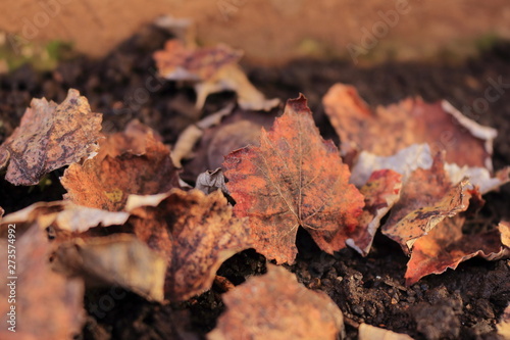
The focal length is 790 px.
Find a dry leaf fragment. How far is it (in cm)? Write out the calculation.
Position in the image: (408, 127)
Edges: (326, 112), (492, 145)
Size in pixels = √((492 − 326)² + (145 − 112)²) = 169 px
Actual size ≈ 8.5 cm
Distance from the camera = focal length × actual size / size in pixels = 790 × 8.5 / 169 = 39.7 cm
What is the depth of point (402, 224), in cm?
32.4
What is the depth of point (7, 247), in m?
0.286
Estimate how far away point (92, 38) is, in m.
0.414
